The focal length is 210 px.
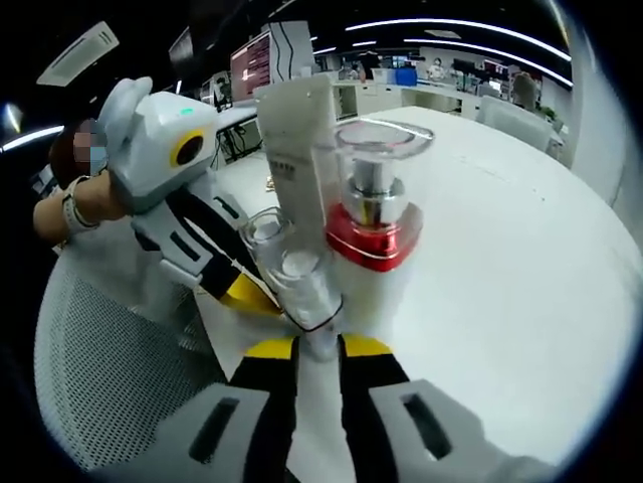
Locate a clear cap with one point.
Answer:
(374, 216)

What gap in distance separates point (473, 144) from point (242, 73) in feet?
2.566

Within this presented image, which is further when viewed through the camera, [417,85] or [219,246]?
[417,85]

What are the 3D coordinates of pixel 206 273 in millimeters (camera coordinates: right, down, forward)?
(-75, 22, 125)

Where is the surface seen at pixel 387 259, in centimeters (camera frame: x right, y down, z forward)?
(2.6, 0.7, 7.7)

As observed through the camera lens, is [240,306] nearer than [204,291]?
Yes

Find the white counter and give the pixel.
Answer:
(502, 262)

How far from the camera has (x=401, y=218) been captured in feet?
0.257

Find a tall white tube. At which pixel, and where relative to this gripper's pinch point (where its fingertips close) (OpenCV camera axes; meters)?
(296, 151), offset (-0.022, -0.096, -0.036)

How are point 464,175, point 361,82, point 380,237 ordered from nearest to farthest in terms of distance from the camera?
point 380,237 → point 464,175 → point 361,82

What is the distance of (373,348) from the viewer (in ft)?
0.297

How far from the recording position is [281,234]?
9.8cm

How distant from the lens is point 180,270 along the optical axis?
114 millimetres

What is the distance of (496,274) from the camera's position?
0.180 meters

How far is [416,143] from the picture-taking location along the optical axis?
0.177 feet

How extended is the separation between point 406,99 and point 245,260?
2.800 meters

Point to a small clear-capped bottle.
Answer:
[306,294]

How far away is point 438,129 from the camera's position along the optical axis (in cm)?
54.9

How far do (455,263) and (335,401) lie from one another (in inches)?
7.52

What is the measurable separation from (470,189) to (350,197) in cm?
34.6

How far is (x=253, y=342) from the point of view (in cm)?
17.9
